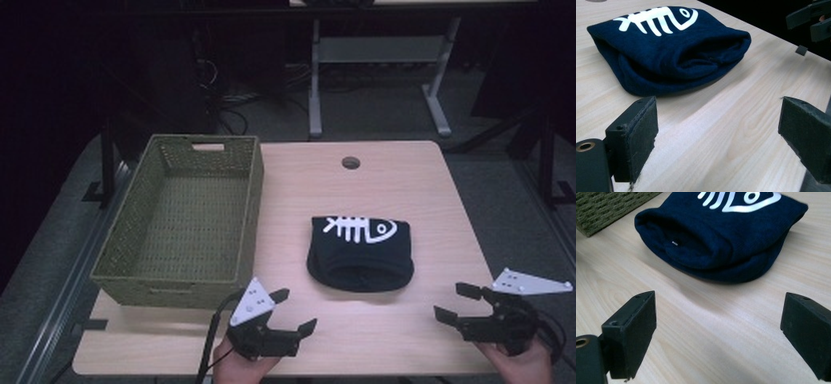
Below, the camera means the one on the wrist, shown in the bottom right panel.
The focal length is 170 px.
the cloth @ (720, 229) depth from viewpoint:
188 mm.
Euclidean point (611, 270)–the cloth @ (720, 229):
181 mm.
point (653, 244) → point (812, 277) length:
193 mm.
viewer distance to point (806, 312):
79 mm.
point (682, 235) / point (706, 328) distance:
120 mm.
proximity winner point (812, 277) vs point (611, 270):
Point (812, 277).
